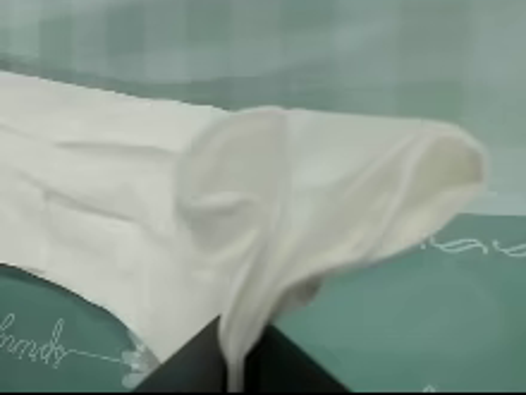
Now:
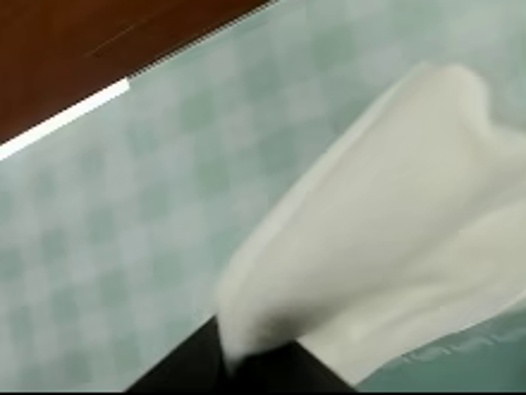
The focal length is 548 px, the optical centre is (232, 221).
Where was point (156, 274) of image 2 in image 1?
[170, 34]
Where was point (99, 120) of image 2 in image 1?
out of view
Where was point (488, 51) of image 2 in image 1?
out of view
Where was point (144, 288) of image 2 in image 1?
[149, 52]
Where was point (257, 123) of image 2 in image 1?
out of view
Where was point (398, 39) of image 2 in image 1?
out of view
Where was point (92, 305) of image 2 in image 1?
[74, 60]
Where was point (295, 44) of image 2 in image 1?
out of view
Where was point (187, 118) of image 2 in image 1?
out of view
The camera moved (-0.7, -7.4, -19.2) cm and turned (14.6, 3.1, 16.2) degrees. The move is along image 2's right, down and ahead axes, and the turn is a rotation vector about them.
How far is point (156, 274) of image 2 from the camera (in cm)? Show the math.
In image 1: (170, 34)
Lens distortion: small
Corrected for the turn = (170, 34) rotated by (-14.6, -3.1, -16.2) degrees = (115, 205)
Parallax in y = 205 − 274 = -69 px
Pixels from centre = 205 − 221 = -16 px
Depth = (focal length × move down − pixels from centre × move ahead) / parallax = (548 × (-7.4) − (-16) × (-19.2)) / (-69) = (-4055.2 − 307.2) / (-69) = -4362.4 / (-69) = 63.2 cm
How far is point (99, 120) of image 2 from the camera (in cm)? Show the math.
In image 1: out of view, so can't triangulate
Depth by eye ≈ 68.1 cm
